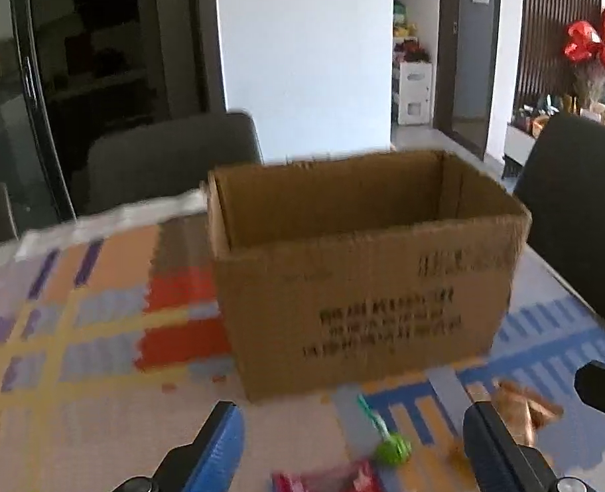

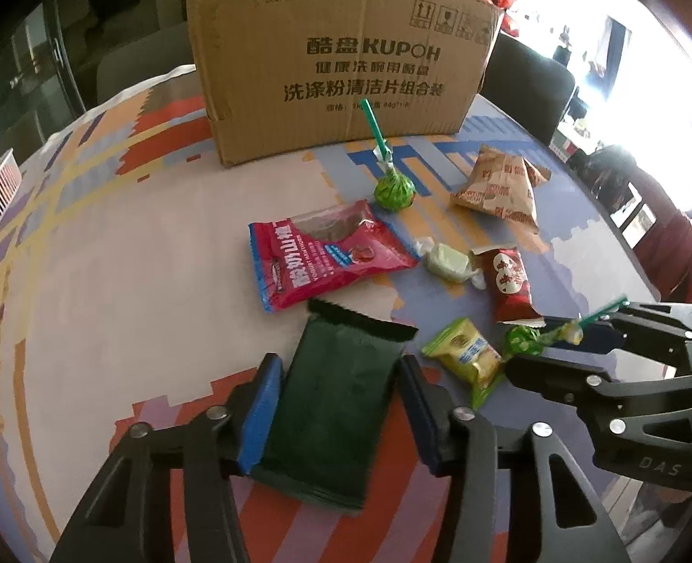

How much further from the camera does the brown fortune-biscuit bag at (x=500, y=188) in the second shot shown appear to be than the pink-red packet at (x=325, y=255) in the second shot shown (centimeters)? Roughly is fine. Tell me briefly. Roughly 3 cm farther from the camera.
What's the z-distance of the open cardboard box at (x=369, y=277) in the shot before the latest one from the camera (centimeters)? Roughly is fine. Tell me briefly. About 27 cm from the camera.
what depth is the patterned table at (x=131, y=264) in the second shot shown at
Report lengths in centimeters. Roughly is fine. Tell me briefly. Close to 14 cm.
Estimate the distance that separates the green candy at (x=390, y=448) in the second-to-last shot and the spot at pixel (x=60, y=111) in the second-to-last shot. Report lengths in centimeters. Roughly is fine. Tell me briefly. It comes to 363 cm.
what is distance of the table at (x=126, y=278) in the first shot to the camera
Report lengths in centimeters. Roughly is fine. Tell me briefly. Depth: 51 cm.
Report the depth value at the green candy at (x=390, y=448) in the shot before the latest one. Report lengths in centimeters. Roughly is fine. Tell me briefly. About 26 cm.
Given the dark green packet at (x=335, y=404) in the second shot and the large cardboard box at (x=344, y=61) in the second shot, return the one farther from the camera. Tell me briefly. My answer is the large cardboard box.
